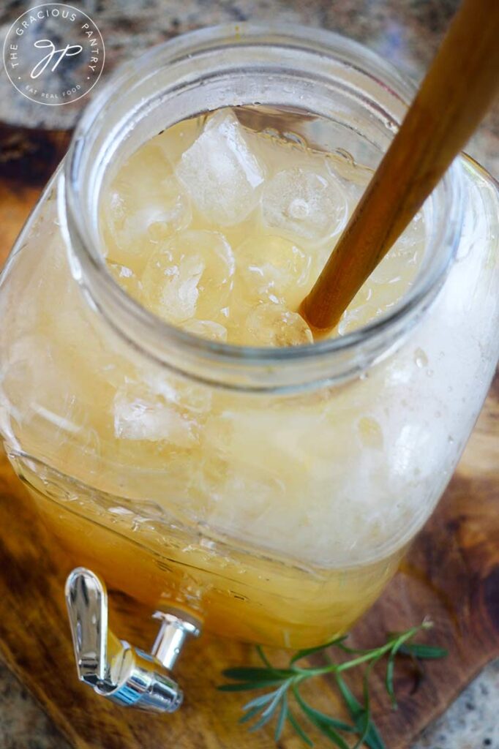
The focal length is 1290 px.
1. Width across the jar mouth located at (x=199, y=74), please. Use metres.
0.106
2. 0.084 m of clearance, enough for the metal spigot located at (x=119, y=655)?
yes
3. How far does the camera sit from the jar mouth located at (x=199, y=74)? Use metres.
0.378
